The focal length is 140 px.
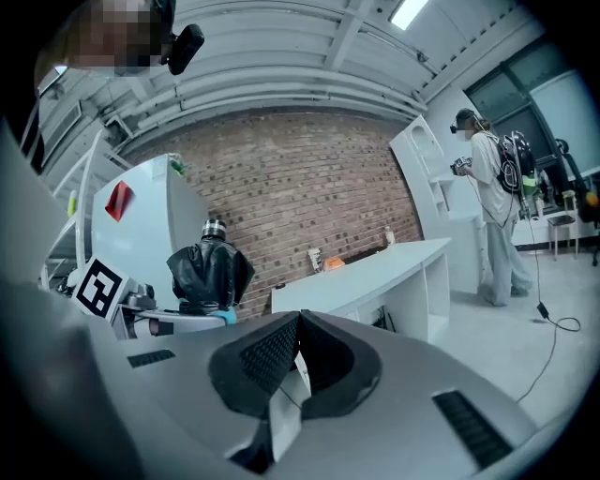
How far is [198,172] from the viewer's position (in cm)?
97.7

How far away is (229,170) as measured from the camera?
1.04 m

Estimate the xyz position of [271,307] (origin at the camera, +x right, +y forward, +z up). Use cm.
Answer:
(-22.3, 100.7, -51.1)

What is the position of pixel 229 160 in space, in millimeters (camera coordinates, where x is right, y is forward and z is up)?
(-611, 1042, 684)

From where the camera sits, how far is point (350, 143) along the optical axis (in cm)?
132.0

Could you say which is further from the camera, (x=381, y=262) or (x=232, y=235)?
(x=232, y=235)

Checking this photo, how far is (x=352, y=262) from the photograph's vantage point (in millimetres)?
1070

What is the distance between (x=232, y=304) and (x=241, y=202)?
101.0 centimetres

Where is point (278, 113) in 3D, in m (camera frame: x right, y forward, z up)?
(-0.229, 1.185, 1.333)

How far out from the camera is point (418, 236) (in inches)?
55.40

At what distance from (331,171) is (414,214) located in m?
1.16

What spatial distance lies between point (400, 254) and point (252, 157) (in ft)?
4.56

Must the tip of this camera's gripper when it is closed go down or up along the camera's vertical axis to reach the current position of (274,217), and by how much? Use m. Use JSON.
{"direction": "up", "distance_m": 0.239}

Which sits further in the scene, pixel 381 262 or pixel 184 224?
pixel 381 262

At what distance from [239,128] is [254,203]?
0.81 m

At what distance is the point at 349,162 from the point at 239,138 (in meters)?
1.08

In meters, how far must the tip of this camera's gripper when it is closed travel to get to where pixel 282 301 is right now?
0.65

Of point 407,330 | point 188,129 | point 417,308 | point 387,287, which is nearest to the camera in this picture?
point 387,287

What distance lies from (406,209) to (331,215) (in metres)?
1.00

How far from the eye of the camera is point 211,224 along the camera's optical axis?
0.20m

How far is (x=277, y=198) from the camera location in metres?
1.10

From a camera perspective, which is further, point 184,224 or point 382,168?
point 382,168

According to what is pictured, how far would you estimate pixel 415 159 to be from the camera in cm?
116.2

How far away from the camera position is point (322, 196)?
1188mm

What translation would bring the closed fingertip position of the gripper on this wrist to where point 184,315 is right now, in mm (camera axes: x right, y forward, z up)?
(-121, 13, -29)

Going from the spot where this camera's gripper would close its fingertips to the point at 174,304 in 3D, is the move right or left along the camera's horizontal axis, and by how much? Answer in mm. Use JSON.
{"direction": "left", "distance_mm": 422}

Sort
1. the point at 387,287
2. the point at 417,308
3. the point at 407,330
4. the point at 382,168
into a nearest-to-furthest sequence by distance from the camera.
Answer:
the point at 387,287, the point at 417,308, the point at 407,330, the point at 382,168
